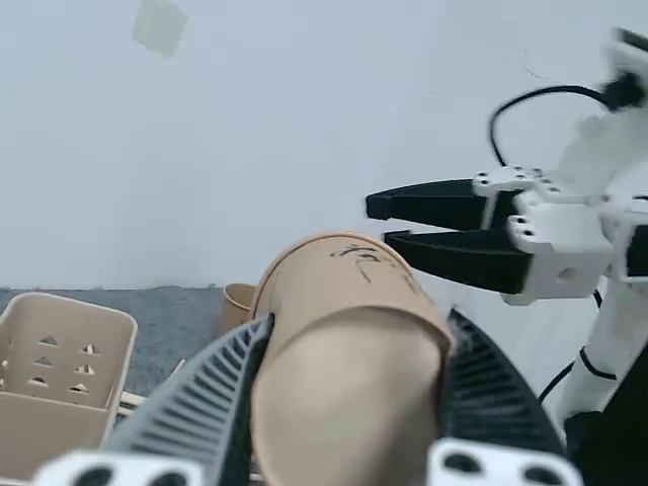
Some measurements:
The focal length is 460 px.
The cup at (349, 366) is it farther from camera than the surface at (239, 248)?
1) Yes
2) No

2

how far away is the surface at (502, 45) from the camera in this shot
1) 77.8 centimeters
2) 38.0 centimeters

1

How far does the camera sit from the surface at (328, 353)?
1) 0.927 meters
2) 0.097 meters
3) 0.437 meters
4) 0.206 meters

2

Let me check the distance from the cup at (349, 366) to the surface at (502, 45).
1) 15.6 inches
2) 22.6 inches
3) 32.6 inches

3

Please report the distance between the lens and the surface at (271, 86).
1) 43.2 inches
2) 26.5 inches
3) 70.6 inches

2

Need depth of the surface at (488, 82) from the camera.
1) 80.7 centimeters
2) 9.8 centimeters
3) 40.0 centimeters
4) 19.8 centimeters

1

